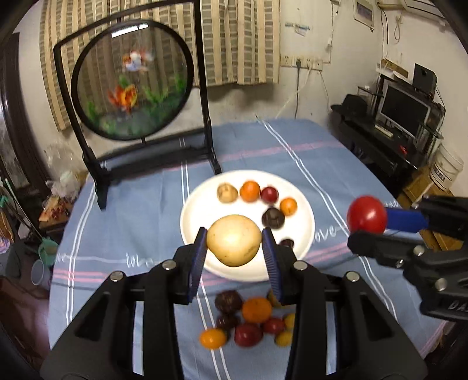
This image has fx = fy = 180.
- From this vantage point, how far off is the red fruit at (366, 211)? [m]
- 0.089 m.
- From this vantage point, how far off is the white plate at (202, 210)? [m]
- 0.365 m.
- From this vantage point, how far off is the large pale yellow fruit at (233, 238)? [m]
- 0.105 m.
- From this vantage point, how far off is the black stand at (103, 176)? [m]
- 0.414 m.
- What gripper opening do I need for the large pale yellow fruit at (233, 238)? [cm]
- 3.4 cm.
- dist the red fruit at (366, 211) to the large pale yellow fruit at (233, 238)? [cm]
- 8.6 cm.
